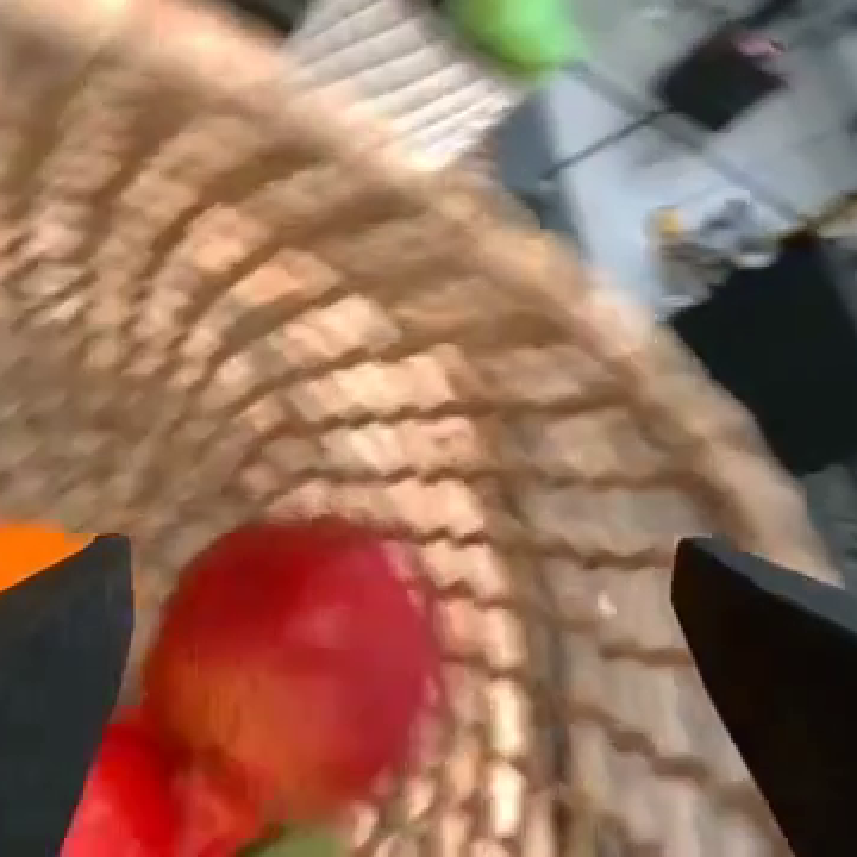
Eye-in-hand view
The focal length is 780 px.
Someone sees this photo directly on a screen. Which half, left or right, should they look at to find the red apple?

left

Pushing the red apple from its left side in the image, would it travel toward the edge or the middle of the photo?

the middle

